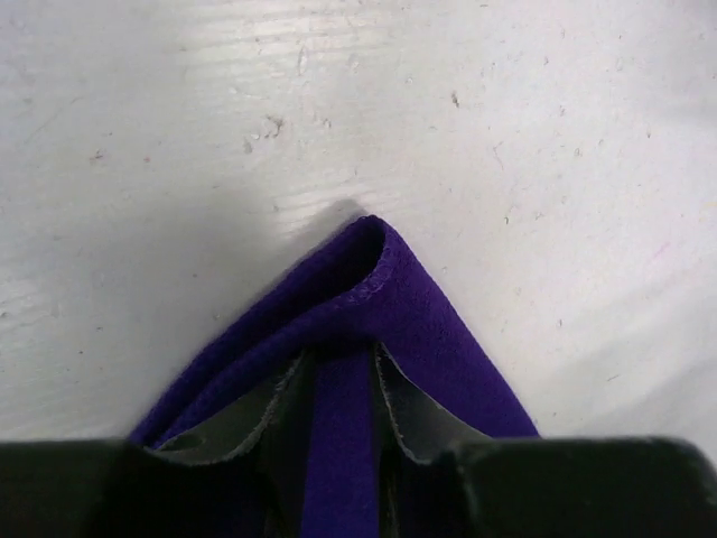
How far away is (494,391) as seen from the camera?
19.8cm

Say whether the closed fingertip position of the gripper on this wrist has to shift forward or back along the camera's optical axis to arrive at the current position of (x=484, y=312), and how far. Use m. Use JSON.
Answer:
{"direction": "forward", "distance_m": 0.036}

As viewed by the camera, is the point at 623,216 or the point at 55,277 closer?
the point at 55,277

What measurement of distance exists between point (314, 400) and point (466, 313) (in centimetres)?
7.1

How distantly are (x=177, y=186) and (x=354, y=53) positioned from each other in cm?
6.0

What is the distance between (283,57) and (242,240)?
1.98 inches

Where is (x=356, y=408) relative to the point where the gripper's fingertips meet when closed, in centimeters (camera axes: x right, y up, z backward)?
(0.5, -2.6, -1.5)

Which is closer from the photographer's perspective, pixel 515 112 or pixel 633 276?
pixel 515 112

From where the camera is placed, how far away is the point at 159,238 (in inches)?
4.55

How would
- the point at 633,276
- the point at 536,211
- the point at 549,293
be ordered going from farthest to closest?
the point at 633,276 → the point at 549,293 → the point at 536,211

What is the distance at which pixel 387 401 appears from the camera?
92 mm

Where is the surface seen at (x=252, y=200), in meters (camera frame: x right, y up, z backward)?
(-0.032, 0.020, -0.123)

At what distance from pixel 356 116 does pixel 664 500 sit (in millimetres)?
116

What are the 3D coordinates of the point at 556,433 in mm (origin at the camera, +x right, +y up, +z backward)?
(112, -95, -256)

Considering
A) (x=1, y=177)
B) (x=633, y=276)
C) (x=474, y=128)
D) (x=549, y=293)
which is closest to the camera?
(x=1, y=177)

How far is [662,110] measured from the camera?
0.185 m

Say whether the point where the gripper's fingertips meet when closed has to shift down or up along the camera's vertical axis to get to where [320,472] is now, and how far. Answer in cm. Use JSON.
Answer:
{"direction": "down", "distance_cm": 5.3}

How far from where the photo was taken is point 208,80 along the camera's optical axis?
106 mm

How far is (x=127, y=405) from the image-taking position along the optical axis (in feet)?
0.426

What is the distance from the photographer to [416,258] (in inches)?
6.11

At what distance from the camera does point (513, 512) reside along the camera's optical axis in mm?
31

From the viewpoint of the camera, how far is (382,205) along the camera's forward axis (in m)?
0.142

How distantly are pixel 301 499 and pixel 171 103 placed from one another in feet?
0.364

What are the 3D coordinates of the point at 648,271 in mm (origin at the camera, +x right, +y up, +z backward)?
(150, 0, -230)

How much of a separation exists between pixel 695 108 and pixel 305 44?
183 millimetres

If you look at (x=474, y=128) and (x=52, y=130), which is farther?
(x=474, y=128)

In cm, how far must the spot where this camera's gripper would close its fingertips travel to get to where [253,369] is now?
3.0
